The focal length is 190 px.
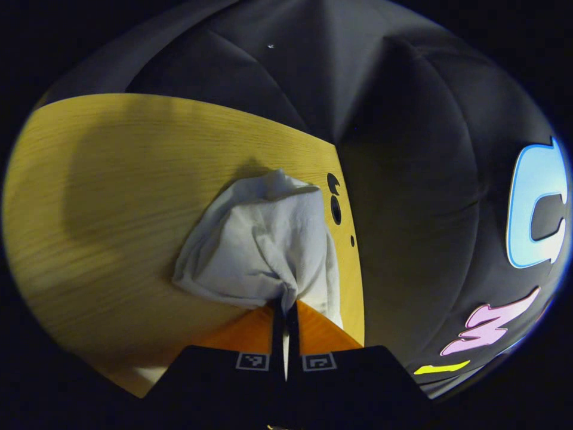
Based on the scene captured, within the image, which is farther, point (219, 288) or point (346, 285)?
point (346, 285)

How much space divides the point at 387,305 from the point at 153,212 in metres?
0.549

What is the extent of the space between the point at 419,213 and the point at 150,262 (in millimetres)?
416

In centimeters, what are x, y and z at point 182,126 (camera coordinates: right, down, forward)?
(-6.7, -6.5, 9.8)

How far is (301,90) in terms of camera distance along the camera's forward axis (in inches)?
13.09

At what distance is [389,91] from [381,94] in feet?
0.064

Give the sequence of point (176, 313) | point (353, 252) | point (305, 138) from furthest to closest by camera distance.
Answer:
point (353, 252) → point (305, 138) → point (176, 313)

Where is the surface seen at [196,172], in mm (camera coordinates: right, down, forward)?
(-56, -30, 106)

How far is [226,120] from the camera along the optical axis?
0.134m

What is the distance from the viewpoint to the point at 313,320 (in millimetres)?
100

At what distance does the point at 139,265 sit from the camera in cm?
6.8

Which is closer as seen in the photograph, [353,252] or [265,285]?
[265,285]

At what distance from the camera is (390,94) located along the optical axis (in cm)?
26.9

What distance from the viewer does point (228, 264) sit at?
0.100 m

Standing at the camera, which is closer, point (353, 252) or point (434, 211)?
point (434, 211)

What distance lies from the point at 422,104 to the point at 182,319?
1.496ft

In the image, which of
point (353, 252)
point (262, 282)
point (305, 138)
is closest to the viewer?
point (262, 282)

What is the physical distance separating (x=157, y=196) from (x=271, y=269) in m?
0.084

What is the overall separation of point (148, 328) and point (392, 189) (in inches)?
16.99

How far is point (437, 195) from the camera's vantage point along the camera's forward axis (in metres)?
0.278

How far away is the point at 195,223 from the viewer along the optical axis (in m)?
0.101

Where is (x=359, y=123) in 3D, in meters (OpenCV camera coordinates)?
(0.160, -0.230, 0.359)

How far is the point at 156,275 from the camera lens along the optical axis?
2.90 inches
